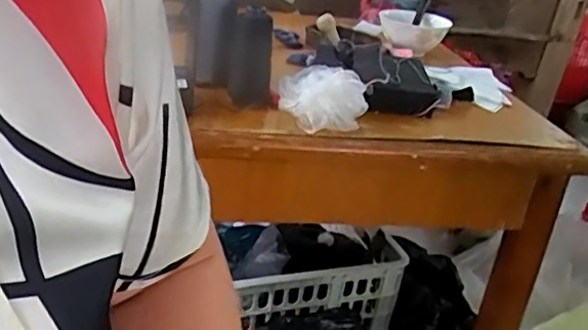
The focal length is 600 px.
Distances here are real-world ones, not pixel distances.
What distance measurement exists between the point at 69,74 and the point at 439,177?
1.766 ft

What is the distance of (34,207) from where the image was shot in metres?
0.198

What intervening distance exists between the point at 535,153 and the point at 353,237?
52.5 centimetres

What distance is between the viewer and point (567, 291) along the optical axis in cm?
133.3

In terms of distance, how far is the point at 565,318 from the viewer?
1156mm

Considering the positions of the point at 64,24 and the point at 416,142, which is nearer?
the point at 64,24

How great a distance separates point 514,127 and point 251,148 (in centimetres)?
40.8

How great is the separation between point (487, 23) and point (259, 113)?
35.36 inches

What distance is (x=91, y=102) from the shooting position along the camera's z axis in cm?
21.9

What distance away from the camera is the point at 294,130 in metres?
0.673

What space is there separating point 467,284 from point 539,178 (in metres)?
0.613

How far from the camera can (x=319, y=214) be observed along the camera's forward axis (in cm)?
70.1

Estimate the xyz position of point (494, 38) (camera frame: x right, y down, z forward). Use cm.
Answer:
(45.7, -28.9, 137.6)

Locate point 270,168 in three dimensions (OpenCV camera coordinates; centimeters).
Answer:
(-2.6, 0.4, 67.8)

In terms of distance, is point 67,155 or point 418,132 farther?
point 418,132

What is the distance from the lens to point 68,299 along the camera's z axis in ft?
0.733

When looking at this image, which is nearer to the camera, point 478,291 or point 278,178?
point 278,178

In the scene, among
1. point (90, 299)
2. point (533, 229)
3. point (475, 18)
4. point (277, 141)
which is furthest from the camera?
point (475, 18)

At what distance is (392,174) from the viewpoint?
676mm

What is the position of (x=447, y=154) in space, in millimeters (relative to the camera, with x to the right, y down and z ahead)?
(175, -12, 689)

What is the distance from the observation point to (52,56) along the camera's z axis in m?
0.211

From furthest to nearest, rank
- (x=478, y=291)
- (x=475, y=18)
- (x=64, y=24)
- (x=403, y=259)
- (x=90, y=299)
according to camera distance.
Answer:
1. (x=475, y=18)
2. (x=478, y=291)
3. (x=403, y=259)
4. (x=90, y=299)
5. (x=64, y=24)

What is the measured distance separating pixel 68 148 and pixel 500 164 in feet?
1.913
